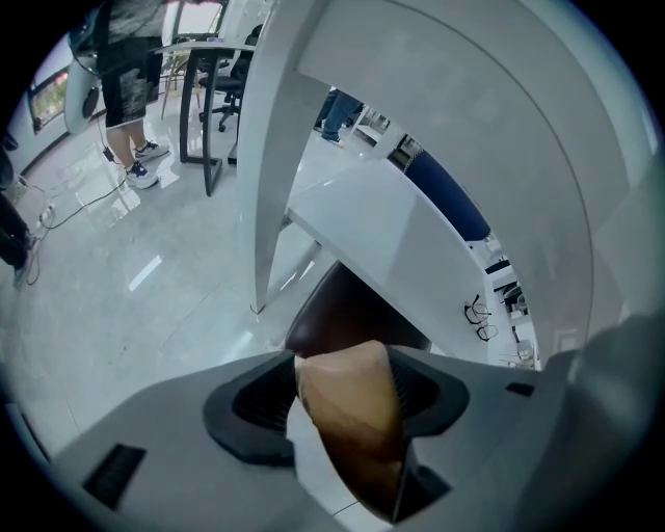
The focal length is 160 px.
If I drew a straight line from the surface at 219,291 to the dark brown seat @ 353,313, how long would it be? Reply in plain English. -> I'd say 568 mm.
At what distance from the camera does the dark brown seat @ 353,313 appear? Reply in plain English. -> I'd estimate 348 mm.
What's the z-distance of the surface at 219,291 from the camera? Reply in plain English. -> It's roughly 569 mm from the lens.
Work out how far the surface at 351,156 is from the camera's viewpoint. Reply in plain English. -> Estimated at 1612 mm.
